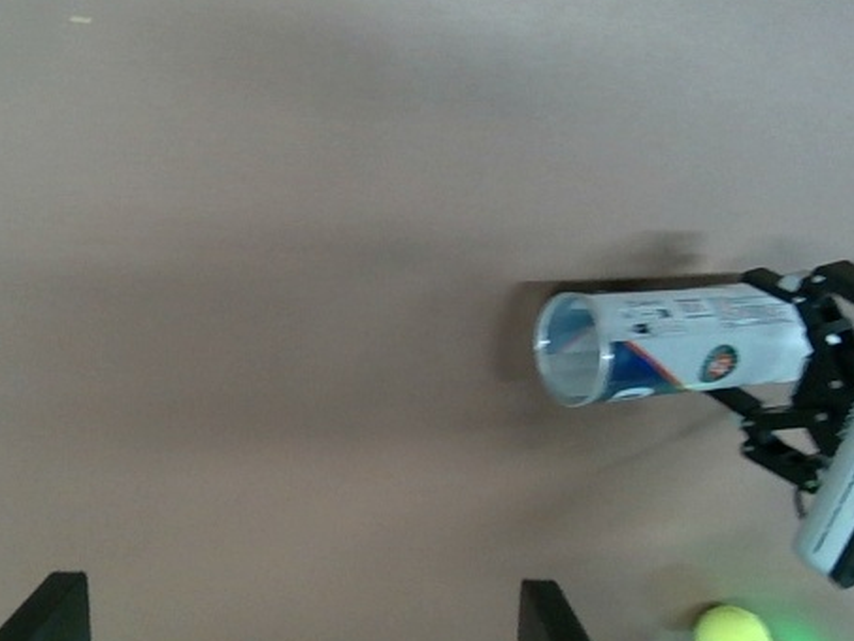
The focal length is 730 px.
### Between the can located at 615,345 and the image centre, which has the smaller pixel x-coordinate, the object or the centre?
the centre

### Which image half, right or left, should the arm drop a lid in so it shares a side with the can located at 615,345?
right

